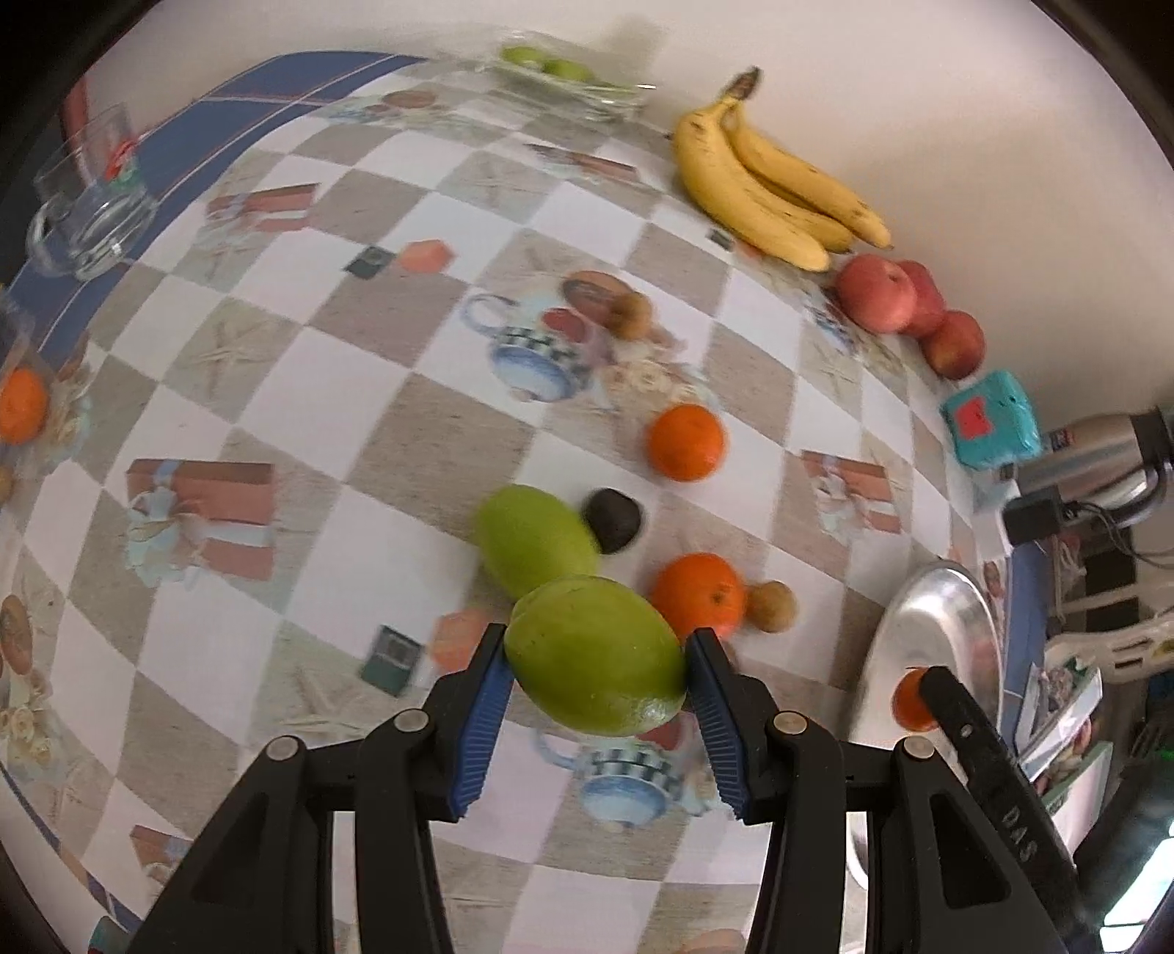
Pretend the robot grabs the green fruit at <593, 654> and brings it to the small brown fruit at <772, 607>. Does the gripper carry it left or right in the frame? right
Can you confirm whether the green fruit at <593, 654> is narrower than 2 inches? Yes.
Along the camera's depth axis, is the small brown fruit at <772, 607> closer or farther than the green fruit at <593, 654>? farther
